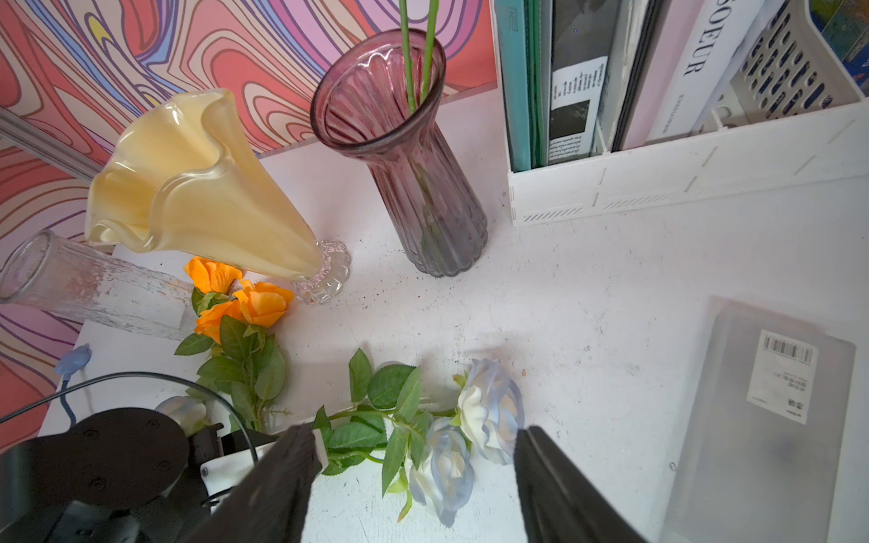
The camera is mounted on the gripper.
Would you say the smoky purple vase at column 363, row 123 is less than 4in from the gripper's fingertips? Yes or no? no
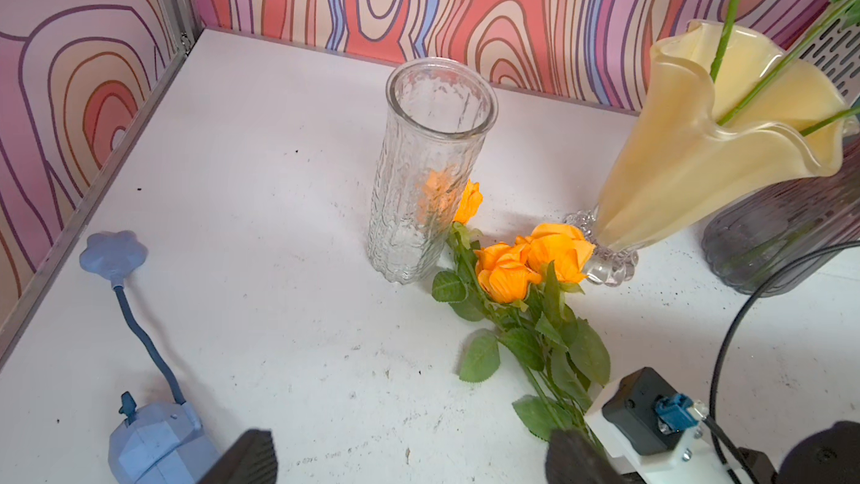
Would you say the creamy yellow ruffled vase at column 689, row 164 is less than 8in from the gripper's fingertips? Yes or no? no
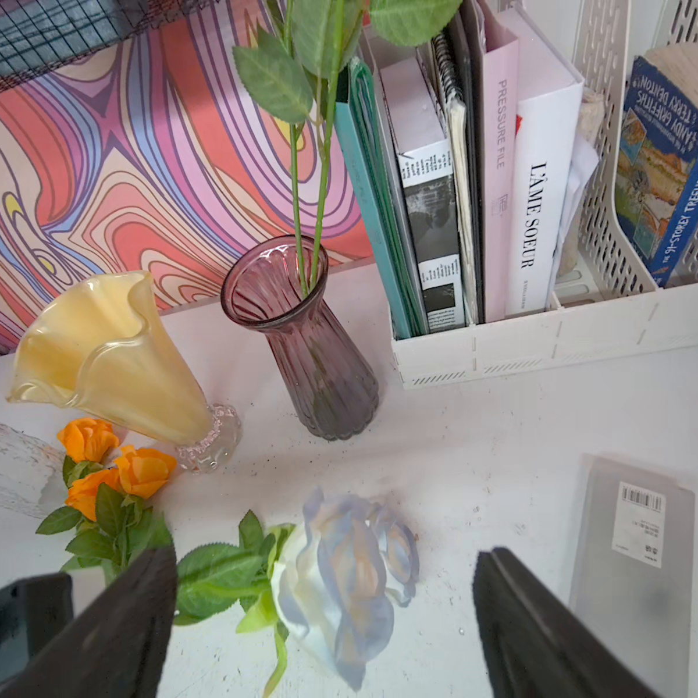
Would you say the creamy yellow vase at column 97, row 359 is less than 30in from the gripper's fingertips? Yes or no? yes
